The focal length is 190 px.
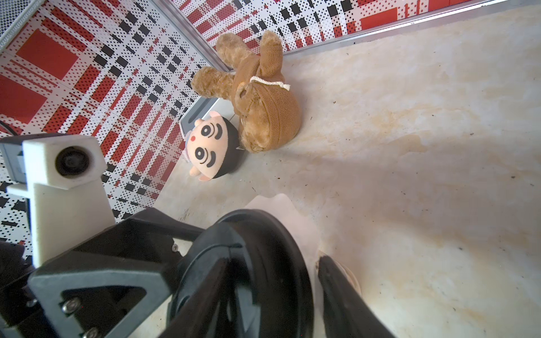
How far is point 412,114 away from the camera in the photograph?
0.854ft

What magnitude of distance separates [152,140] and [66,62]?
244mm

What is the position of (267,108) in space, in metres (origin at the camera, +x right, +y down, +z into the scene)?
(-0.008, -0.089, 0.309)

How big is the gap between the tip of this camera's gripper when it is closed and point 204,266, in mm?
39

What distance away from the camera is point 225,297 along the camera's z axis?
87mm

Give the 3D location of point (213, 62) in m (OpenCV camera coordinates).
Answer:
(-0.215, -0.351, 0.685)

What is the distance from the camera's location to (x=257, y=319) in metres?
0.07

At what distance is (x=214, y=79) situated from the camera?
1.431 feet

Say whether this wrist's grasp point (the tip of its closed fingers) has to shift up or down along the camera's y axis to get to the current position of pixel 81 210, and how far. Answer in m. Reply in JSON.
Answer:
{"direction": "up", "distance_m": 0.022}

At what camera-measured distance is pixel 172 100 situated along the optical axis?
0.64m

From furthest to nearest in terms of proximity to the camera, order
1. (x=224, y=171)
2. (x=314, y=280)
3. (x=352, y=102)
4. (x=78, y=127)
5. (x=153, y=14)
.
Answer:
(x=153, y=14) → (x=78, y=127) → (x=224, y=171) → (x=352, y=102) → (x=314, y=280)

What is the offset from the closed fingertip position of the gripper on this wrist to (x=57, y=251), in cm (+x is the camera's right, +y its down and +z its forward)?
(-13.5, -0.1, 2.3)

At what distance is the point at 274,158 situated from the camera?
1.215 feet

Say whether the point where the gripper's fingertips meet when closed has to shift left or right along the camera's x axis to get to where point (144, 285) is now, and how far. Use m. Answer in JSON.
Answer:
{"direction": "left", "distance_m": 0.074}

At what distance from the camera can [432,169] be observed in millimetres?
222

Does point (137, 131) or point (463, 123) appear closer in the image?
point (463, 123)

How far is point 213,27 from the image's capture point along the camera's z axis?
0.58m

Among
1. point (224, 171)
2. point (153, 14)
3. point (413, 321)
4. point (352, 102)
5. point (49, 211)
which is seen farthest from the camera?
point (153, 14)

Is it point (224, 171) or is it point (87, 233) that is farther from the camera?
point (224, 171)

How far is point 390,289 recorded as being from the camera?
0.20 m

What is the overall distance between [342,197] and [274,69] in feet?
0.79

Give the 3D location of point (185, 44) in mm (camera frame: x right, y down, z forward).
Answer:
(-291, -380, 631)

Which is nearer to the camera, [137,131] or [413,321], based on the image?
[413,321]

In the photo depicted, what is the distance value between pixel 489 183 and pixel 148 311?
309 millimetres

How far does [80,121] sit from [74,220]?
0.53 m

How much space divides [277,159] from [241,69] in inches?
7.48

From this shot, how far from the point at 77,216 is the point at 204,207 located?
0.30 metres
